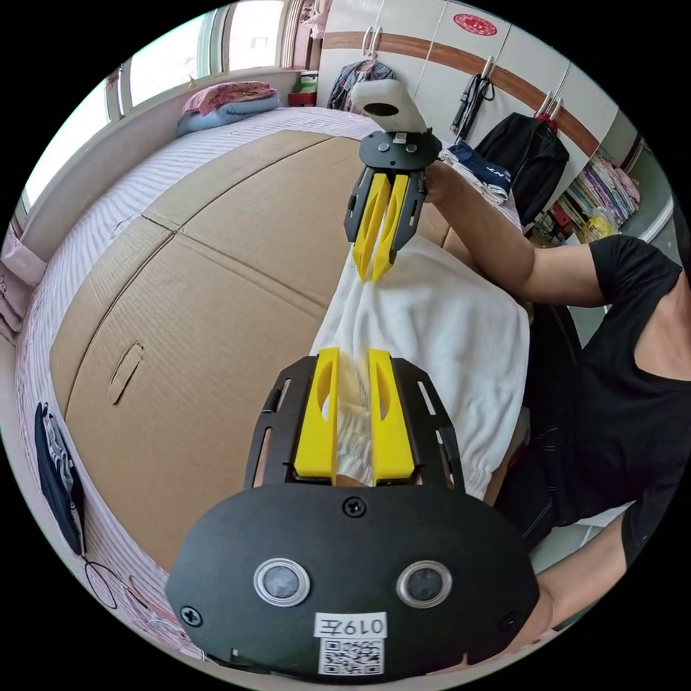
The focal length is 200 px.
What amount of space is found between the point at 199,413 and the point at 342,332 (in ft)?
0.859

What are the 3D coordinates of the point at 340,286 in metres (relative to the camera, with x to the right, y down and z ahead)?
(-0.013, -0.114, 0.345)

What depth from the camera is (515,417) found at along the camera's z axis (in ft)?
0.891

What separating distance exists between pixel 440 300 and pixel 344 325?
0.169 m

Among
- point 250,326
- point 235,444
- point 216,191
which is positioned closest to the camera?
point 235,444

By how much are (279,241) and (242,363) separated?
264 mm

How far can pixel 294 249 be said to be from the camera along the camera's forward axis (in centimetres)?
37.3

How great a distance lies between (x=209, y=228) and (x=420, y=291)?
1.668 ft

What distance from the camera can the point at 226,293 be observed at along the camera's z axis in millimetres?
326

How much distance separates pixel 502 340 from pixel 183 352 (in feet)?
1.896

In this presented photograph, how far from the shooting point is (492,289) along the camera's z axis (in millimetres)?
357

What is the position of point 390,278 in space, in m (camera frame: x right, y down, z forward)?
(0.072, -0.125, 0.329)

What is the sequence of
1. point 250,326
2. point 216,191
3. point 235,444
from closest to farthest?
point 235,444
point 250,326
point 216,191

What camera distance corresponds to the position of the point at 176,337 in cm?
28.8

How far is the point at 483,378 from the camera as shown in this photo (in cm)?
29.1

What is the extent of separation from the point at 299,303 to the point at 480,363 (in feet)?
1.068

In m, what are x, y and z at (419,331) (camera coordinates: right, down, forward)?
(0.109, -0.030, 0.296)

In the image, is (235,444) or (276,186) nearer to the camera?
(235,444)

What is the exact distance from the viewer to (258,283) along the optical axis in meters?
0.339

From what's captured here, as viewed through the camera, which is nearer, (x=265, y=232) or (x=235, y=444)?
(x=235, y=444)

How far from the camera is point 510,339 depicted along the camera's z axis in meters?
0.320

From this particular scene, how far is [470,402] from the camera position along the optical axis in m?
0.275

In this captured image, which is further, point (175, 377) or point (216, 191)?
point (216, 191)
